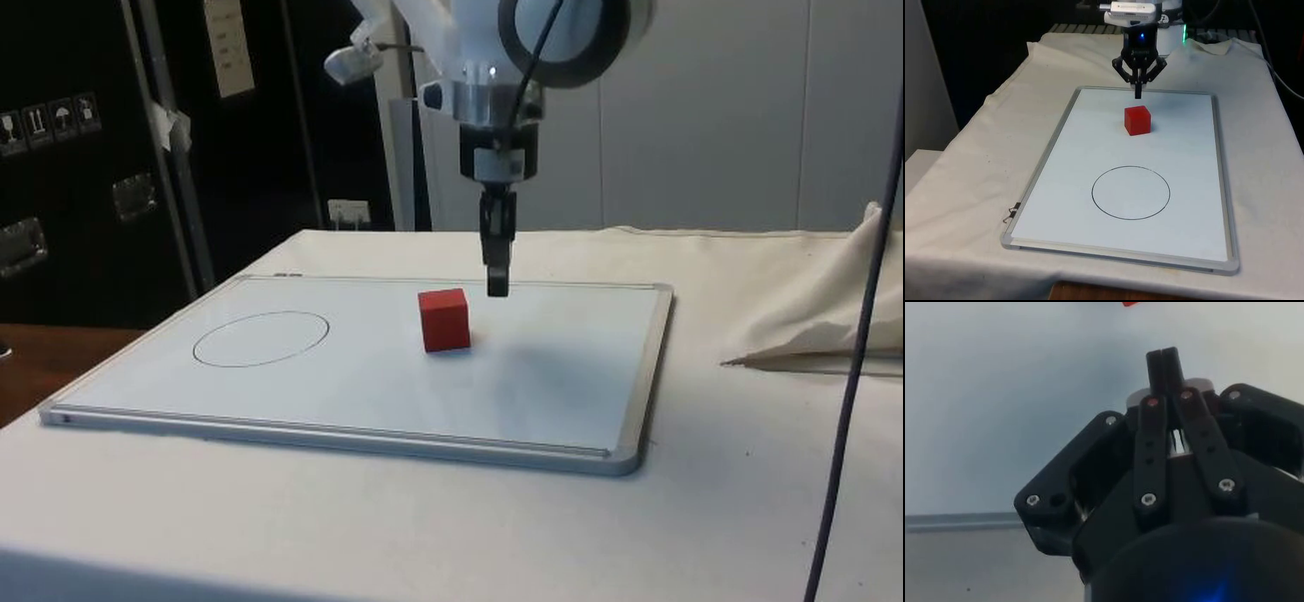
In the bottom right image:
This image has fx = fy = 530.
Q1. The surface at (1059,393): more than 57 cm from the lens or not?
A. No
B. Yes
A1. A

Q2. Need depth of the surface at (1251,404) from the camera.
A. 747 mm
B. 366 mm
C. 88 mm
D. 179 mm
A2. D

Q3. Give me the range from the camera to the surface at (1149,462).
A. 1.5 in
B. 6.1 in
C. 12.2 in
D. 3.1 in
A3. B

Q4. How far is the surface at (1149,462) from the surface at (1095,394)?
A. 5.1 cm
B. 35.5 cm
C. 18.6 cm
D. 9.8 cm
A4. C

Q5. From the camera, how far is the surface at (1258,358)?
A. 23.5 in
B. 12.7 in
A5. B

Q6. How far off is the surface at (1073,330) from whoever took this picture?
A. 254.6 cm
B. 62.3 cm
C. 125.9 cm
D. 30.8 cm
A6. D

